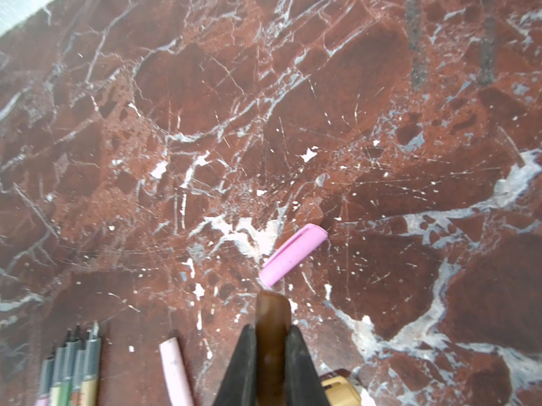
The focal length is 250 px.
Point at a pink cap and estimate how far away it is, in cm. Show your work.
Position in the image: (292, 255)
Opposite edges: (258, 282), (320, 227)
Apparent span = sqrt((320 - 258)**2 + (282 - 227)**2) = 83 px
Physical span ~ 6.0 cm
Distance from the camera = focal length * physical span / apparent span = 250 * 6.0 / 83 = 18.1 cm
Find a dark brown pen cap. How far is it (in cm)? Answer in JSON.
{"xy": [272, 314], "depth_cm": 9.0}
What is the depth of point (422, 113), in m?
0.18
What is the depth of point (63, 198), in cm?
30.4
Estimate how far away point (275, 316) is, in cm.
9.0
